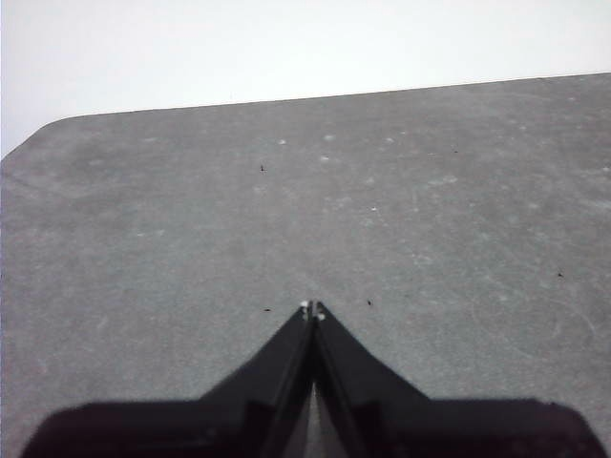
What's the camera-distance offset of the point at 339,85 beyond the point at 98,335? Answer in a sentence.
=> Depth difference is 45.8 cm.
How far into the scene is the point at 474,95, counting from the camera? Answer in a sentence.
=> Its depth is about 72.3 cm.
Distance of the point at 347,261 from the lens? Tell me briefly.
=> 35.9 cm, roughly.
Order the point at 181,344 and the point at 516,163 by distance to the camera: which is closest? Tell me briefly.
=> The point at 181,344, I think.
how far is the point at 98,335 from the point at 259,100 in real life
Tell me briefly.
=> Just about 54.9 cm.
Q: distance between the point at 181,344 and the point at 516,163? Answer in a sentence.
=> My estimate is 41.4 cm.
